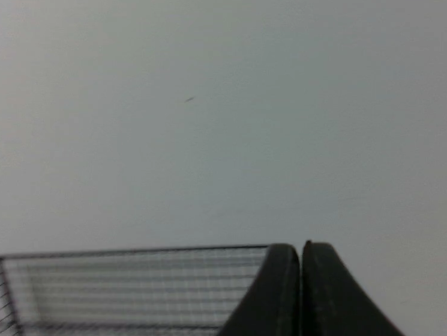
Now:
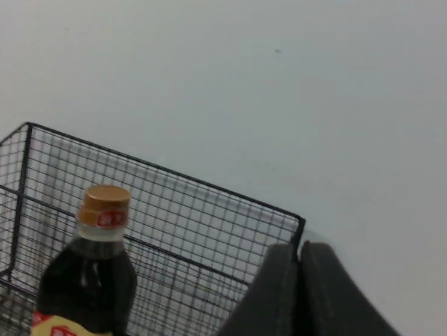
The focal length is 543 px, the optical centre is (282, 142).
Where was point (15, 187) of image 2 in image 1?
[10, 320]
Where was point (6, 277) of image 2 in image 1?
out of view
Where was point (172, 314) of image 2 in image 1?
out of view
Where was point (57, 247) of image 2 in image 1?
out of view
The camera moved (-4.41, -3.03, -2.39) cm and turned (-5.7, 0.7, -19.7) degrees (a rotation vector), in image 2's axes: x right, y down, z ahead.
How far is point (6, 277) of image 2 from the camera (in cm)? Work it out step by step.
Match in image 1: out of view, so can't triangulate
Estimated depth ~ 73.0 cm
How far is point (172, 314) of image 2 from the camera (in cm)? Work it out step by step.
Match in image 1: out of view, so can't triangulate
Estimated depth ~ 65.7 cm
